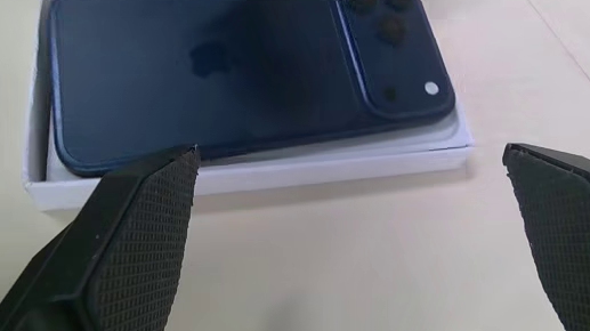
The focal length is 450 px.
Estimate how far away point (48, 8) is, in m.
0.184
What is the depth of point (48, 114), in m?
0.165
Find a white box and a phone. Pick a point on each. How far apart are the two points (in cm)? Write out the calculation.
White box: pixel (439, 146), depth ≈ 19.4 cm
Phone: pixel (232, 69), depth ≈ 18.6 cm
Offset in the image plane ≈ 9.4 cm
Depth offset = 19.4 - 18.6 = 0.8 cm
Straight-line distance = √(offset in the image plane² + depth offset²) = √(9.4² + 0.8²) = 9.4 cm
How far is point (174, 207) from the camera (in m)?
0.084
